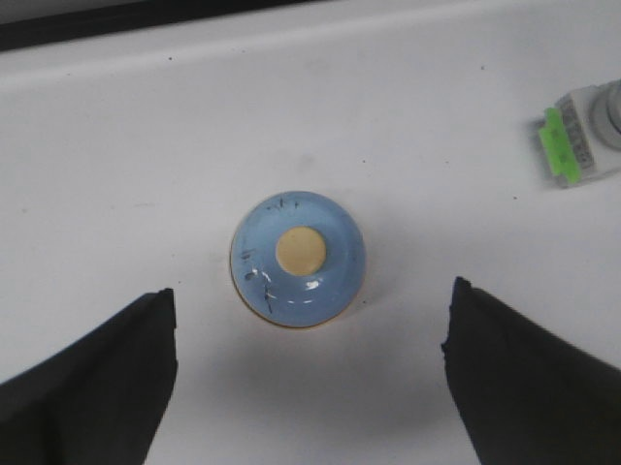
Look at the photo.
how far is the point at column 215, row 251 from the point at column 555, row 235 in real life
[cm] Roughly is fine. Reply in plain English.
Around 17 cm.
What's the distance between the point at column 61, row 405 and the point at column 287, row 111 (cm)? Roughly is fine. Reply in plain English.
~20 cm
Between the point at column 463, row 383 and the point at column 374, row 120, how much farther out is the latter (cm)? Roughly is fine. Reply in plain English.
Just about 14 cm.
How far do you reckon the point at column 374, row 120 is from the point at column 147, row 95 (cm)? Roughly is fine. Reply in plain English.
Approximately 12 cm.
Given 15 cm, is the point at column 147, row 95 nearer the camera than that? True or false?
False.
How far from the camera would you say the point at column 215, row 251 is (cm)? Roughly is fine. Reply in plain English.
23 cm or so.
